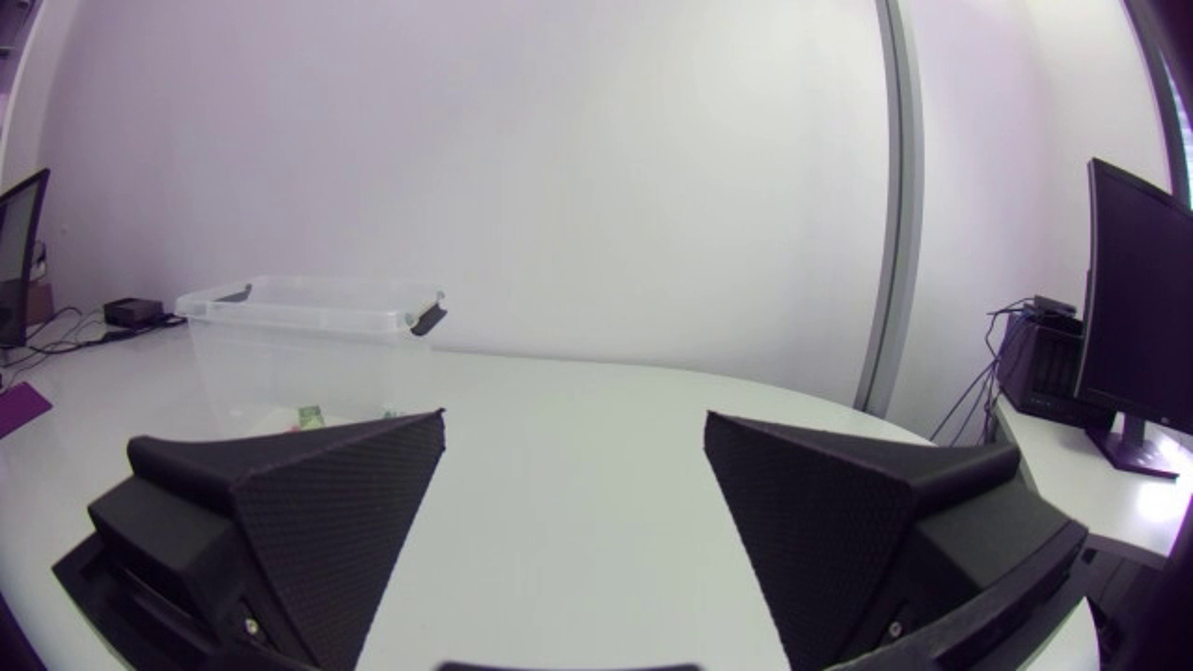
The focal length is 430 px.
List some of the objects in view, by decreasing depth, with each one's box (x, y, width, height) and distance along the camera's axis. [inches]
1. green packet: [298, 404, 28, 27]; 13.3 in
2. clear plastic storage box: [175, 276, 269, 160]; 12.3 in

